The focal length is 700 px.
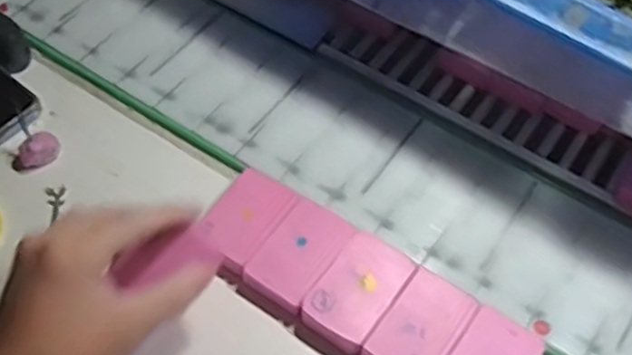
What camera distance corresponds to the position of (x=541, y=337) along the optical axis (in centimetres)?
42.6

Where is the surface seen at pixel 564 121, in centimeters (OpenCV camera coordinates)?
(18.9, -4.1, 54.3)

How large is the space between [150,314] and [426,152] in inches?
9.63

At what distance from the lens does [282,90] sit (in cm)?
54.1

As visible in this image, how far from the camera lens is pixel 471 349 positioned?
414 mm

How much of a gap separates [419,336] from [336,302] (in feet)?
0.18

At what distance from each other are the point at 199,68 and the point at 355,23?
0.453 feet

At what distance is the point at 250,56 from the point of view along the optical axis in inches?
21.98

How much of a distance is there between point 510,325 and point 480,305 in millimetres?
22

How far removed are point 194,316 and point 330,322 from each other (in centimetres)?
8.5

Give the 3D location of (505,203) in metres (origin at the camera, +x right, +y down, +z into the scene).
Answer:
(0.132, 0.019, 0.491)

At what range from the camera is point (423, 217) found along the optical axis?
480 mm

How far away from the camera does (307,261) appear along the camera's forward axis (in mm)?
445

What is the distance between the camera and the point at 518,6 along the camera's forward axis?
409 millimetres

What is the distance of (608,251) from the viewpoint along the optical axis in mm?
471

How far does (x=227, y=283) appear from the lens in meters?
0.45

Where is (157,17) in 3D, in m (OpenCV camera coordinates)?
(-0.129, -0.129, 0.580)
